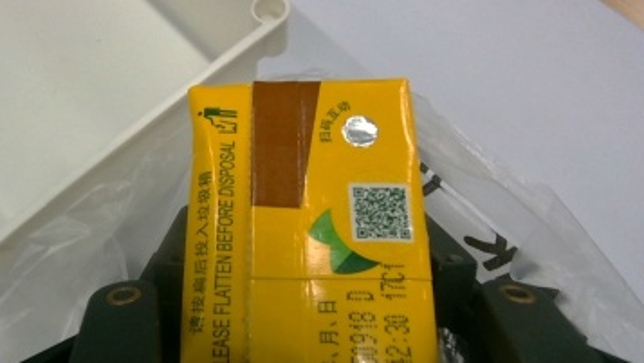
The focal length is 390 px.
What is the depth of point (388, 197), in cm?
7.6
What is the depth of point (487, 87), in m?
0.26
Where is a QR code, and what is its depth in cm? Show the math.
Position in the image: (381, 215)
Opposite edges: (352, 213), (408, 213)
Size in the image = 408 - 352 = 56 px
Physical size ≈ 1.1 cm
Distance from the camera = focal length * physical size / size in the image = 390 * 1.1 / 56 = 7.7 cm
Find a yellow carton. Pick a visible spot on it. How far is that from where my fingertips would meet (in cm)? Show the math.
Where the fingertips would meet: at (306, 239), depth ≈ 11.2 cm
Yellow carton: at (309, 356), depth ≈ 6.9 cm
Ahead = object depth - fingertip depth = 6.9 - 11.2 = -4.3 cm
Right of the fingertips ≈ -0.3 cm
Down from the fingertips ≈ 1.8 cm
Total distance = sqrt(ahead^2 + right^2 + down^2) = sqrt((-4.3)^2 + (-0.3)^2 + 1.8^2) = 4.7 cm
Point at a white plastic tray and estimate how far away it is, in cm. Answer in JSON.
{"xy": [40, 85], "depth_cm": 27.2}
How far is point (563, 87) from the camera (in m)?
0.26
